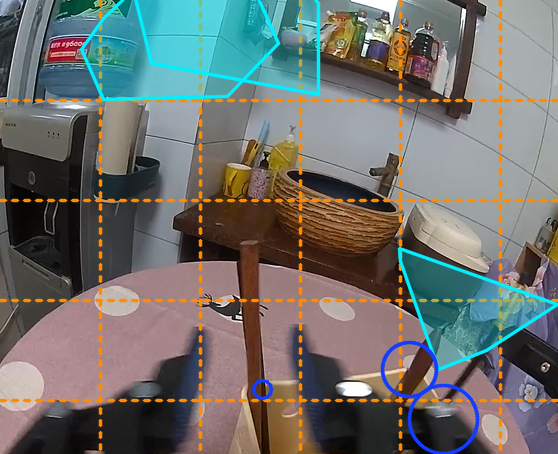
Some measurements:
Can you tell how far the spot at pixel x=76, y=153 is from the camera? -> 51 cm
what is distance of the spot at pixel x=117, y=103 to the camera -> 50 cm
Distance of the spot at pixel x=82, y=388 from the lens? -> 23 cm
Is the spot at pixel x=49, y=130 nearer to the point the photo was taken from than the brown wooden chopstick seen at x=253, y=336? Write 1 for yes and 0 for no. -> 0
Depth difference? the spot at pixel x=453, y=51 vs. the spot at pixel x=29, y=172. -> 31 cm
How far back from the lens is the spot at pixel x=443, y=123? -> 94 cm
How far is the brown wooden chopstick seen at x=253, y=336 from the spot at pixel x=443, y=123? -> 112 cm
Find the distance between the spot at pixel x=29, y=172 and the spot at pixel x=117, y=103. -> 30 cm
